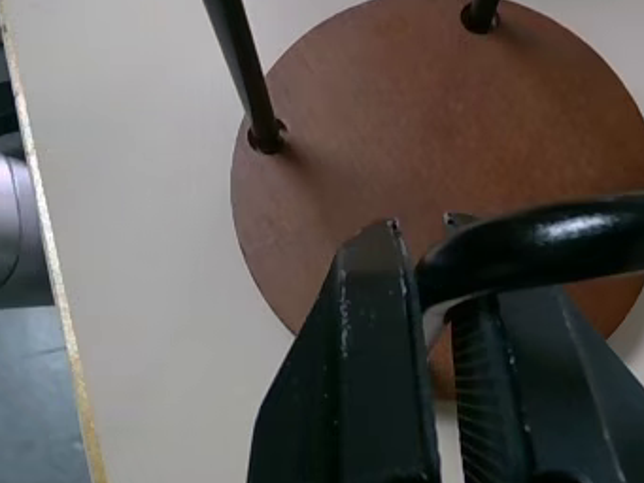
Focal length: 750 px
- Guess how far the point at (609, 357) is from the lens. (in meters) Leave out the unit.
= 0.071
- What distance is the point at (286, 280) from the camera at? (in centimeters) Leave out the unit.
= 16.9
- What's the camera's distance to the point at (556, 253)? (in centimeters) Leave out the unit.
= 6.5
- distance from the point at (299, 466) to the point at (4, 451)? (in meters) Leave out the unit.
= 0.994
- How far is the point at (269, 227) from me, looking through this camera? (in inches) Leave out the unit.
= 6.8
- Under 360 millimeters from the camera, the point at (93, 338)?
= Yes
